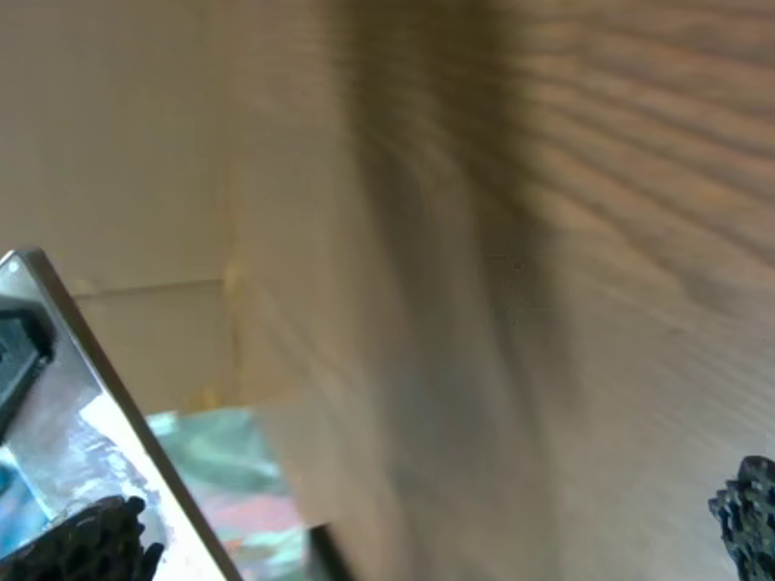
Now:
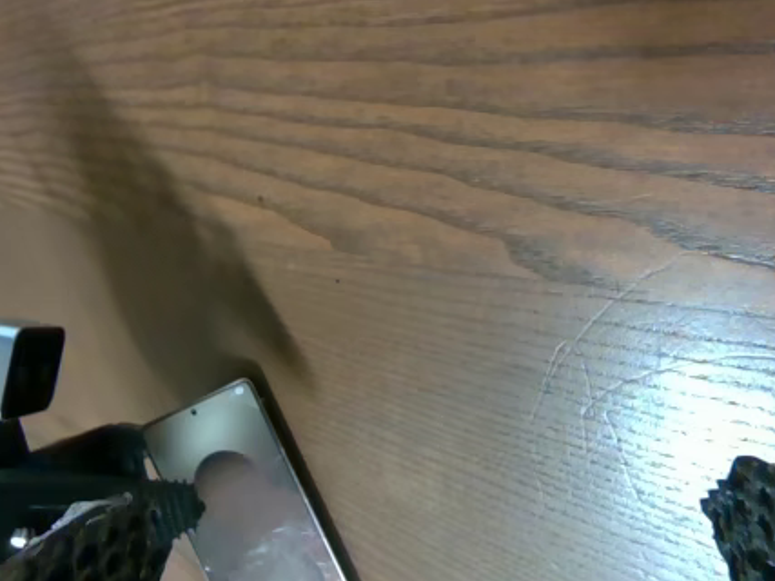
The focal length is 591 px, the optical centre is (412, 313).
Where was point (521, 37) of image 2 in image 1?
out of view
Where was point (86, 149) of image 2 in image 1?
[402, 94]
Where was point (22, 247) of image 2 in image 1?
[310, 169]
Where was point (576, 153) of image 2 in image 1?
out of view
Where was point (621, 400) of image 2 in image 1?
out of view
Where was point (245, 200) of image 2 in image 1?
[578, 201]
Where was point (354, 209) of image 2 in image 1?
[735, 260]
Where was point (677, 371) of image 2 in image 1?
out of view
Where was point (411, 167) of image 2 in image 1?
out of view
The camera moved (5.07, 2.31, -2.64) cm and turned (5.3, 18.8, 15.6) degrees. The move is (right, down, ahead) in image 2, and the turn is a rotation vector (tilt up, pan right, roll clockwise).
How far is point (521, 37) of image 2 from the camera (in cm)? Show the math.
Same point in image 1: out of view, so can't triangulate
Depth ≈ 15.9 cm
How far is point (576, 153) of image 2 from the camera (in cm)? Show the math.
Same point in image 1: out of view, so can't triangulate
Depth ≈ 16.0 cm
